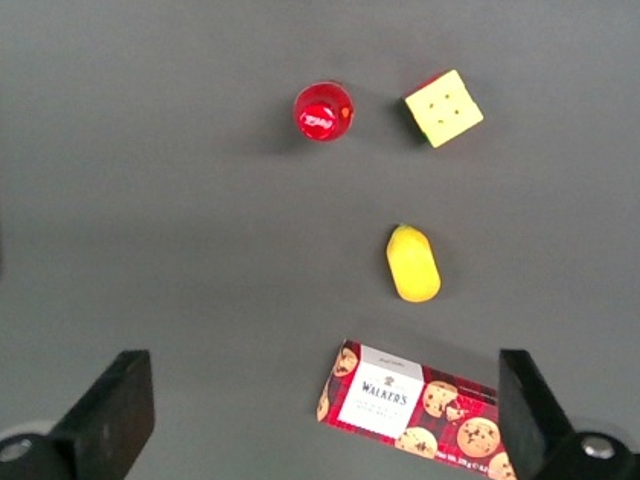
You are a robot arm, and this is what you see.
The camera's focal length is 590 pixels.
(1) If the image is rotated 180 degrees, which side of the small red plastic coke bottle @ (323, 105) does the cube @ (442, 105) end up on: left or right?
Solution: left
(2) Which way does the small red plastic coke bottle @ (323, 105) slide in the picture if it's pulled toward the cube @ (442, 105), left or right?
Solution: right
